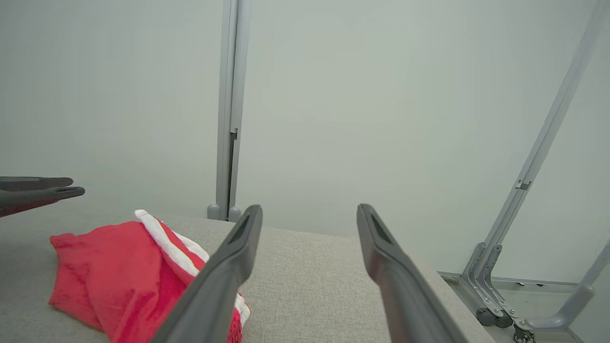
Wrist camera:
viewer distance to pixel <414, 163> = 0.77 m.
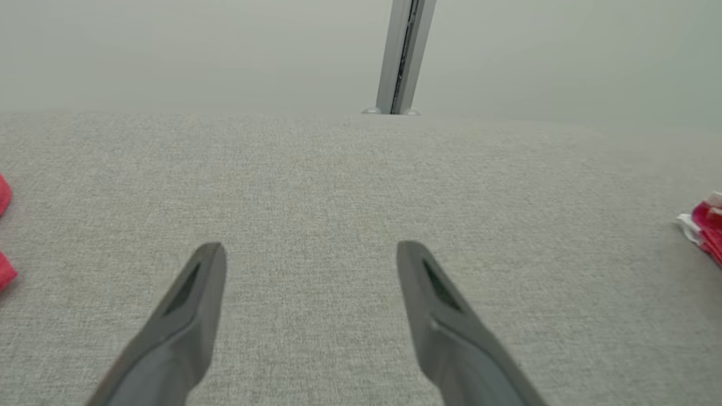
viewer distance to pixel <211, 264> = 0.09 m.
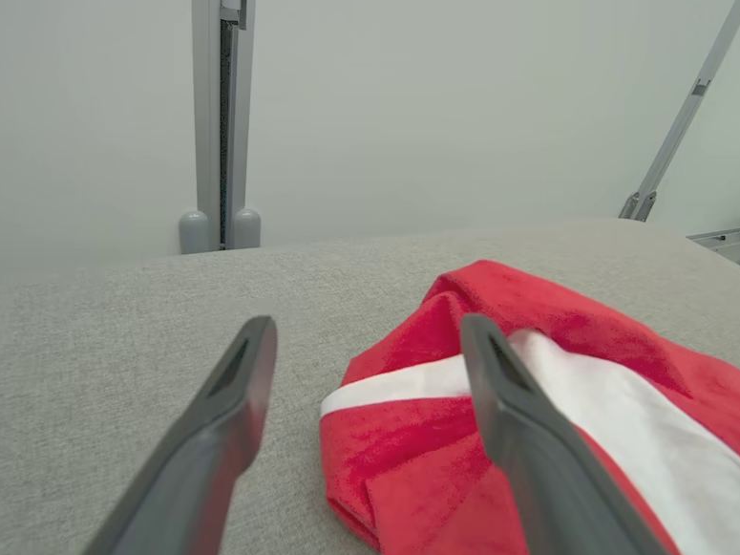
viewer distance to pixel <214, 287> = 0.30 m.
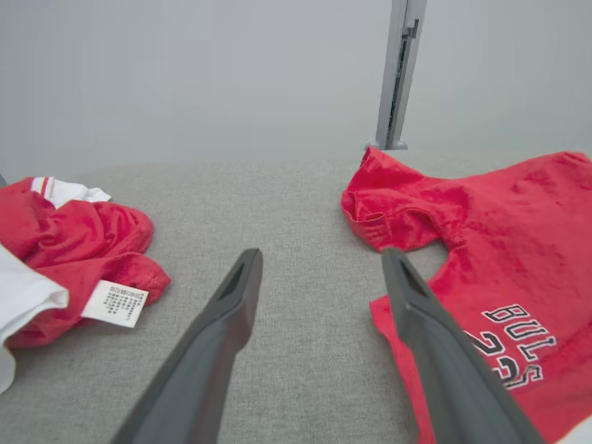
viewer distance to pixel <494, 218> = 0.22 m.
